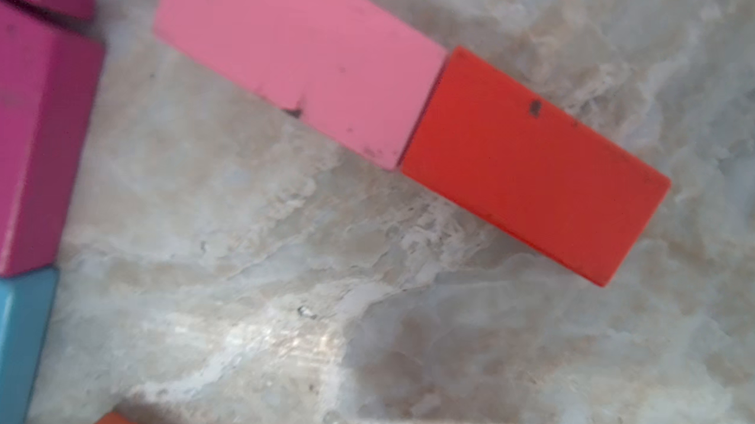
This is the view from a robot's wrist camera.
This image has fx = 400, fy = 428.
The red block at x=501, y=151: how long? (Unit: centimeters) 6.2 centimeters
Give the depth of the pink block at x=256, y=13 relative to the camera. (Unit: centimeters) 9.1 centimeters
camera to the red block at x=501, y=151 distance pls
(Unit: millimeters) 97 millimeters
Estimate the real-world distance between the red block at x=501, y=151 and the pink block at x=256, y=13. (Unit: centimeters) 6.4 centimeters
